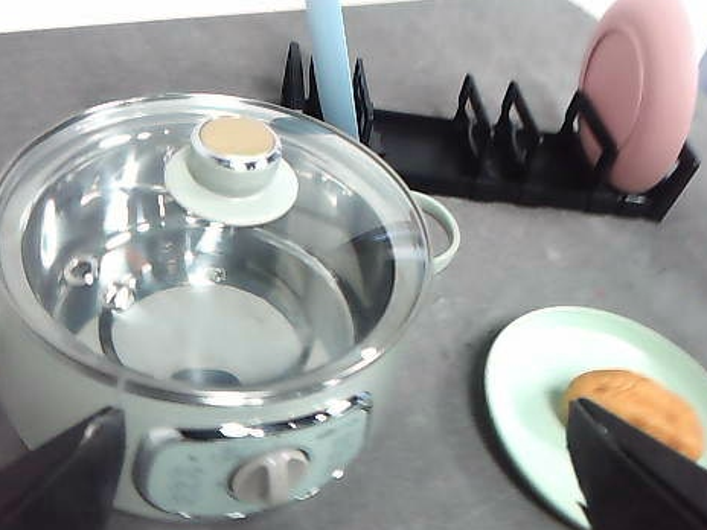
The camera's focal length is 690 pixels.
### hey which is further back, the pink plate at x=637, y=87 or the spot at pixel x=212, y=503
pink plate at x=637, y=87

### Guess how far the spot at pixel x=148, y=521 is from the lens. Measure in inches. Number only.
16.0

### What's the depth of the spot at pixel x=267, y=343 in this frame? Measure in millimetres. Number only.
473

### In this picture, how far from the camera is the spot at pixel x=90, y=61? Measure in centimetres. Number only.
72.1

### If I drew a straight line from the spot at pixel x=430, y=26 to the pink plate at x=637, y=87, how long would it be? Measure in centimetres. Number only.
41.2

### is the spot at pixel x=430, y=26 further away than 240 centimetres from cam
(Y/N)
N

